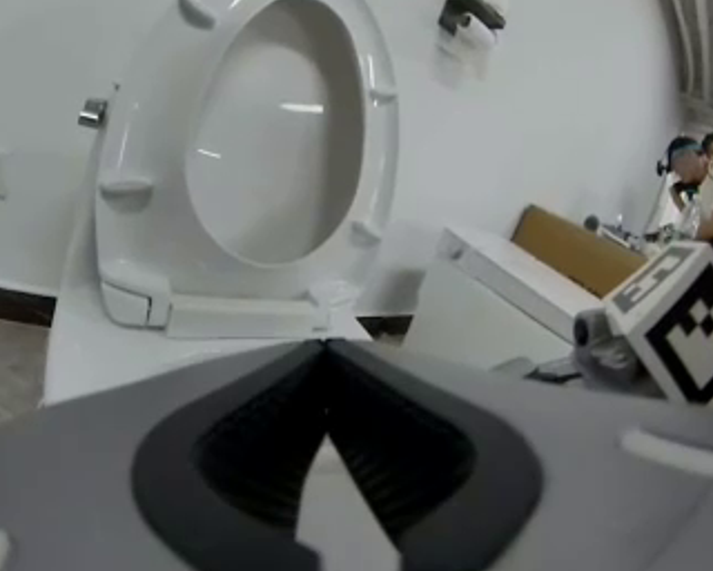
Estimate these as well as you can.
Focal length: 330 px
<question>Find the distance between the spot at (277, 105) and the camera. Answer in cm.</question>
<answer>35.5 cm</answer>
<question>Next, the distance between the spot at (520, 101) and the spot at (132, 83). Answer in cm.</question>
<answer>123.4 cm</answer>
<question>How far from the spot at (228, 297) is the spot at (277, 105) (cm)?</question>
<answer>23.6 cm</answer>
<question>Is the spot at (228, 297) at less than 20 cm from the camera? True or false?</question>
<answer>false</answer>
<question>What's the distance to the spot at (609, 74) from the camera position (cm)?</question>
<answer>132.1 cm</answer>
<question>What's the depth of the spot at (241, 306) in this frame (cm)?</question>
<answer>36.0 cm</answer>
<question>Now find how far the spot at (609, 74) is from the spot at (241, 306). Answer in cm.</question>
<answer>203.7 cm</answer>
